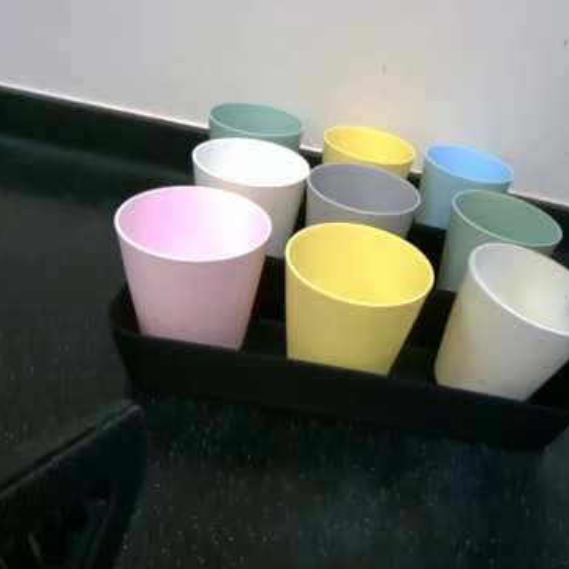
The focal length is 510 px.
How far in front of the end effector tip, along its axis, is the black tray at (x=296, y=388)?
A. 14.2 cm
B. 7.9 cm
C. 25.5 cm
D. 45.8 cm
A.
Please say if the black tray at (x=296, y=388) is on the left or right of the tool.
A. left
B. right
A.
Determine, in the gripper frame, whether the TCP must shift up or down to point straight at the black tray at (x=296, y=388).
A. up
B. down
B.
